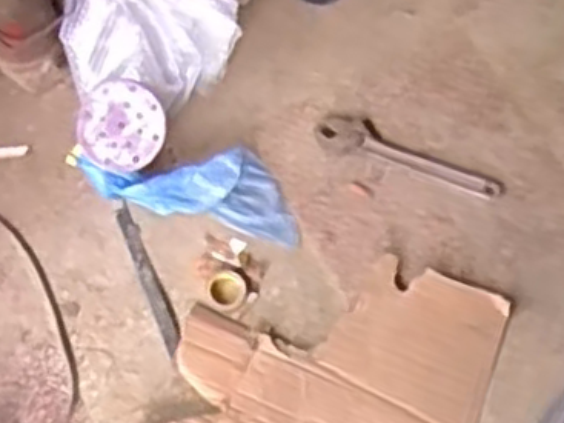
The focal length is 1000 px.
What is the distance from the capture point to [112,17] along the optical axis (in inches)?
59.04

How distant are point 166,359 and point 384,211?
0.402 meters

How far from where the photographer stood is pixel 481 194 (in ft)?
5.060

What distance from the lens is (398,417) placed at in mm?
1440

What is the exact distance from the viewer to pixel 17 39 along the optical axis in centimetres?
148.5

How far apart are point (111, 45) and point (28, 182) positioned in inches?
10.02

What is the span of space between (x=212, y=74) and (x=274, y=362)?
1.463 feet

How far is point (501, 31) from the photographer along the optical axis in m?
1.623

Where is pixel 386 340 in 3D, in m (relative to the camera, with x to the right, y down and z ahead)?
(0.147, 0.183, 1.470)

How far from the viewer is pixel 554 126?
157.4 centimetres

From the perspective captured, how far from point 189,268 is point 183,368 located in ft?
0.488

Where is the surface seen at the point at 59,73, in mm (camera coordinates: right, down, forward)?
(-362, -224, 1591)

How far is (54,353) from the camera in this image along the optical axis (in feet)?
4.798

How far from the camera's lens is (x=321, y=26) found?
5.345 feet

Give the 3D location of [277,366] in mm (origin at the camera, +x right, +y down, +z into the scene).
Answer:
(-8, 220, 1454)

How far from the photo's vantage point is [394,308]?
58.58 inches

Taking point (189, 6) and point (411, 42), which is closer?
point (189, 6)

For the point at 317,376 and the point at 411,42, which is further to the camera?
the point at 411,42

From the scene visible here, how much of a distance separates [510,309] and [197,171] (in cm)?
49.6

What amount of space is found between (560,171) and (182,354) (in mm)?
625
